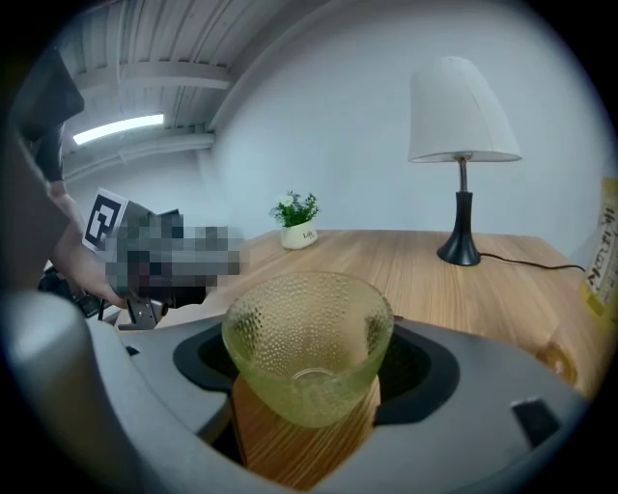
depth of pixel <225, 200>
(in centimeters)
227.4
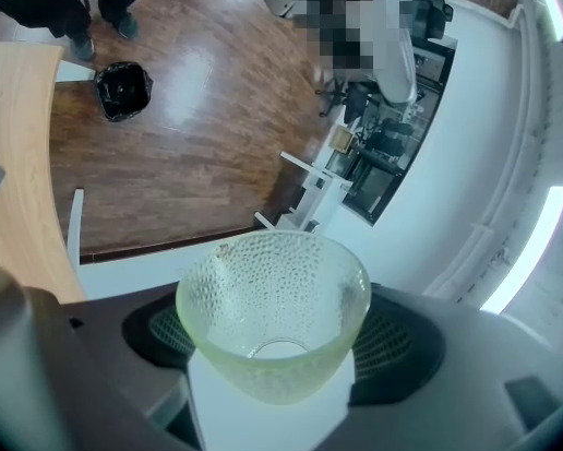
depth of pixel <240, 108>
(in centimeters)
106.3
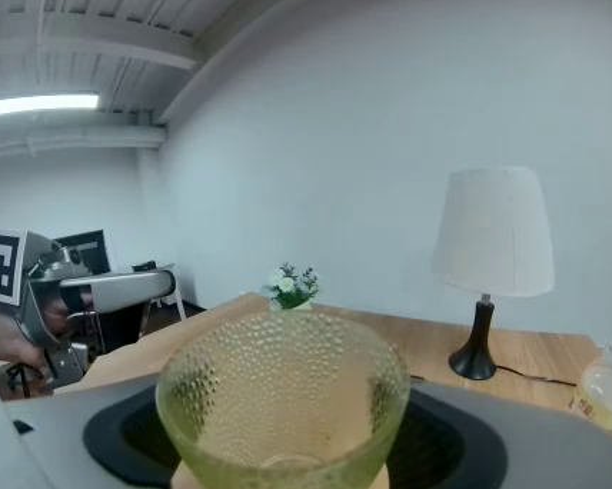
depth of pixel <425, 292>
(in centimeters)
95.0
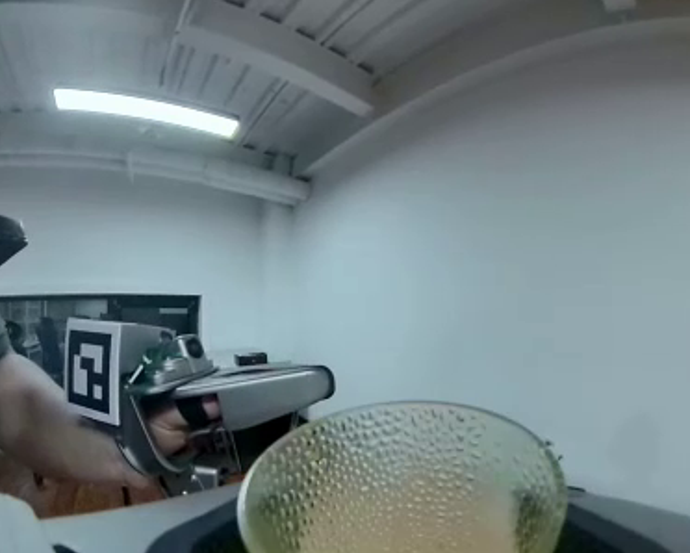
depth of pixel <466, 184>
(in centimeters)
130.9
